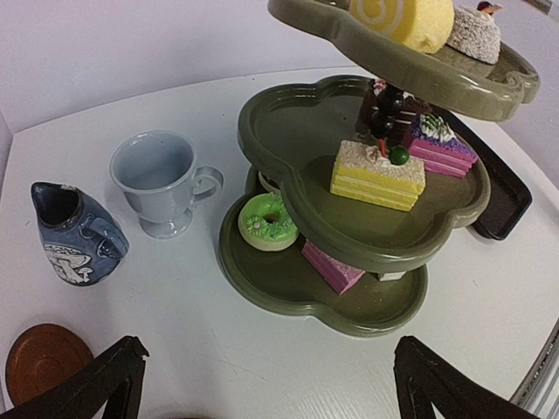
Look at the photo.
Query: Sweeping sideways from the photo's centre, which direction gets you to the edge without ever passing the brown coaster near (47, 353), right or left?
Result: right
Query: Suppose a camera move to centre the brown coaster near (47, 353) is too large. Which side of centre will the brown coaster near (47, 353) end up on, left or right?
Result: right
